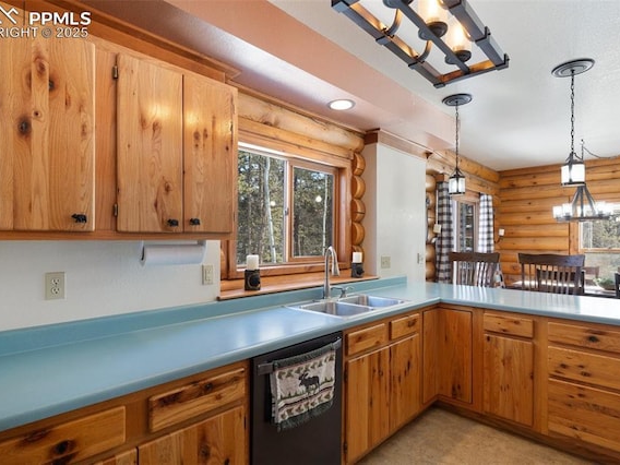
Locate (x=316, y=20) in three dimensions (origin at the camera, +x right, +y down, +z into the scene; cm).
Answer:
(3, -117, 199)

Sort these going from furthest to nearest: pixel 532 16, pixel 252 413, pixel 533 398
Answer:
pixel 533 398, pixel 532 16, pixel 252 413

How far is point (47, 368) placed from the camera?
4.12 feet

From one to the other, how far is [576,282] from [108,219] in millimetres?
3521

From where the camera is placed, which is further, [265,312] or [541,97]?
[541,97]

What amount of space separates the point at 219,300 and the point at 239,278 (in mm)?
343

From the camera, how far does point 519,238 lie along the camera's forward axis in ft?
21.2

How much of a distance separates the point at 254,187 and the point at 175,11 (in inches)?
52.9

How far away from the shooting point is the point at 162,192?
5.19 ft

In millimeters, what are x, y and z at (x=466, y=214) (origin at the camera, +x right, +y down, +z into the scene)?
(2517, -288, 5845)

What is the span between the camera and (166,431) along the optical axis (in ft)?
4.13

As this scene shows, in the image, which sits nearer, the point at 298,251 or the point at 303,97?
the point at 303,97

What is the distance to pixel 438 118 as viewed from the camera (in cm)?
340

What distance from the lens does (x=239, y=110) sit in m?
2.30

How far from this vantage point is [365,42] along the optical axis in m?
2.21

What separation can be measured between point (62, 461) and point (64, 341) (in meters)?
0.61

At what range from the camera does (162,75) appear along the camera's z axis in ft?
5.19

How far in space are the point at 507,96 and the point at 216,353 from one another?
10.3 feet

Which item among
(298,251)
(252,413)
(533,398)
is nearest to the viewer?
(252,413)

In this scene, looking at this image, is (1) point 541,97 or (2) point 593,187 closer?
(1) point 541,97

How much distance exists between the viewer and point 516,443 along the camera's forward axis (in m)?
2.40

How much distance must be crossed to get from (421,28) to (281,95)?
1.18 m

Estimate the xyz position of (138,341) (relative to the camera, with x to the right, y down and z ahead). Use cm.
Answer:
(-76, 48, 158)
